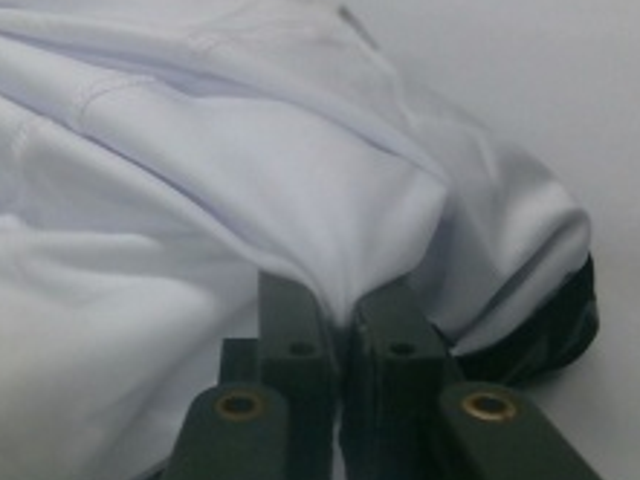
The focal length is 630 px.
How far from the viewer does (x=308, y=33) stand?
0.484 feet

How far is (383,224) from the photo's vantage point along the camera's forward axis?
11.0 centimetres

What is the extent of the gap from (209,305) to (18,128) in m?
0.074

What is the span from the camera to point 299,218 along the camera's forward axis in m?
0.110

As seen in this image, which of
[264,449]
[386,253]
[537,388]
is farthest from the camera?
[537,388]

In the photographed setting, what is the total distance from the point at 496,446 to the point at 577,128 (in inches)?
6.75

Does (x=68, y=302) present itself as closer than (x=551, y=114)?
Yes

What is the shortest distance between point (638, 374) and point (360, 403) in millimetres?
99

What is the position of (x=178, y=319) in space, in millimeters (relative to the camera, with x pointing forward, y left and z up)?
(118, 27, -15)

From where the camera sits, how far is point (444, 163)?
5.04 inches

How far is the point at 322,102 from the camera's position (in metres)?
0.131

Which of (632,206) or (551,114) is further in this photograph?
(551,114)

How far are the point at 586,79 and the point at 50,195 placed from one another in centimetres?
18.2

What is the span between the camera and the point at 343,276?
10.1 centimetres

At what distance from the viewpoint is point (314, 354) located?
0.257 ft

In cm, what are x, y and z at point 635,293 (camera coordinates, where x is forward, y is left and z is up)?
(17.0, -8.2, -1.4)

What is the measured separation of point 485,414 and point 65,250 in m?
0.097

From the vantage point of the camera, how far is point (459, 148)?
0.434ft

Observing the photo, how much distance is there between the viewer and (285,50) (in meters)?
0.143

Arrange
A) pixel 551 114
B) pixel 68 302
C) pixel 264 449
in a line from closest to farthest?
pixel 264 449 < pixel 68 302 < pixel 551 114

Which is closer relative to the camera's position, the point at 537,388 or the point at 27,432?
the point at 27,432

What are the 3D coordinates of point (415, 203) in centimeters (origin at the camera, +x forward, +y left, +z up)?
(11.6, -1.7, 0.6)

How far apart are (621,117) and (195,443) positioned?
0.195 m
